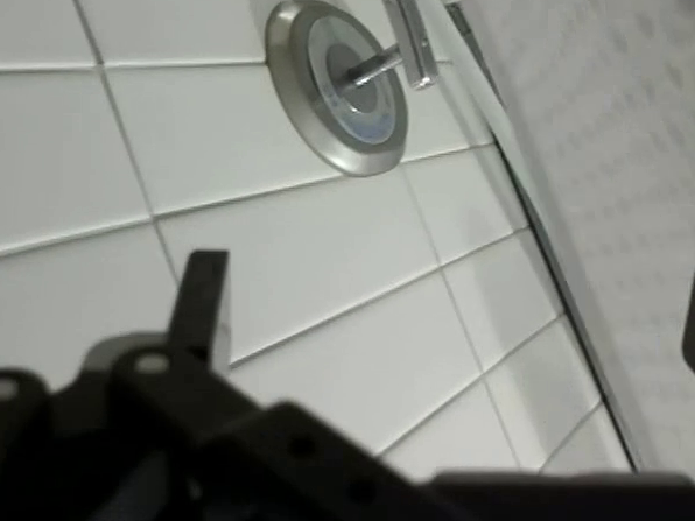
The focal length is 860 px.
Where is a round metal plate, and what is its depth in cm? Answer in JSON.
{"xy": [349, 122], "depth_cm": 49.8}
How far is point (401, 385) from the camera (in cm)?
45.5
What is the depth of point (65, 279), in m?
0.322
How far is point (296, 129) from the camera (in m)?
0.473
